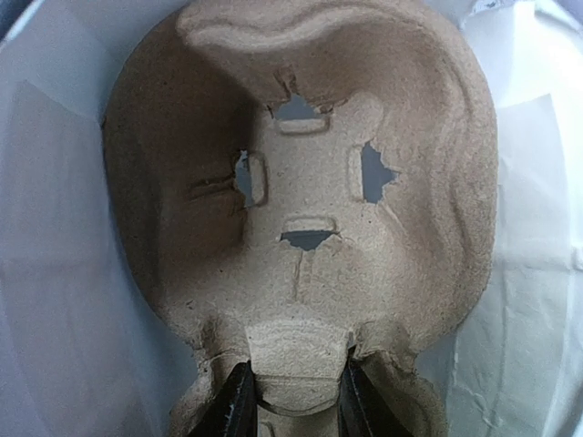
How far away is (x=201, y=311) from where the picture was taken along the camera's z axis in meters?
0.101

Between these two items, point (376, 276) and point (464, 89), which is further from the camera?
point (376, 276)

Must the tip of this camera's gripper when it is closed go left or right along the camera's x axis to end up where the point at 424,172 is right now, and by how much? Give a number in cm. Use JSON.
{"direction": "right", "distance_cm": 3.8}

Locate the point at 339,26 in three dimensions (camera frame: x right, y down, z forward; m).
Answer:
(0.013, -0.055, 0.078)

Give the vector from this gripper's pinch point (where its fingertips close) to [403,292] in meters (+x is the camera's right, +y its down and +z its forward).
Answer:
(0.035, -0.027, 0.003)

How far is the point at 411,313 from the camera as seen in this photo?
93mm

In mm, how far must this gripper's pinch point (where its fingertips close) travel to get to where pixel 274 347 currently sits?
12

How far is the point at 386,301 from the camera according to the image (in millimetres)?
100

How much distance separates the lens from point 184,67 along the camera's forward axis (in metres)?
0.085

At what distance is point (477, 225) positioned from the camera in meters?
0.076

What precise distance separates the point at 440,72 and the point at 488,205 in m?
0.039

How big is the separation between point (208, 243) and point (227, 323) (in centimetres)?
2.9

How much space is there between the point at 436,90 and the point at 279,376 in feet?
0.327

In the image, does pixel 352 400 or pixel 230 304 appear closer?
pixel 352 400

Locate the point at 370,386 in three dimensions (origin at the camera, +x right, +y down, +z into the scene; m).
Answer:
(0.021, 0.046, 0.073)

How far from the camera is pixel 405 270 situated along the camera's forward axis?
9.6 cm

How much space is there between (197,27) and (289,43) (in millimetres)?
29

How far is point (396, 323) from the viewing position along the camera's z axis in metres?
0.096

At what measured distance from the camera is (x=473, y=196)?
0.075 meters

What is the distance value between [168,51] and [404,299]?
0.109 metres

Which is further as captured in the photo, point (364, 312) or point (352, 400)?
point (364, 312)

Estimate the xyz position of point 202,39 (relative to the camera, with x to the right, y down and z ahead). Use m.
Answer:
(-0.027, -0.054, 0.081)

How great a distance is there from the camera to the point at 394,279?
9.9 centimetres
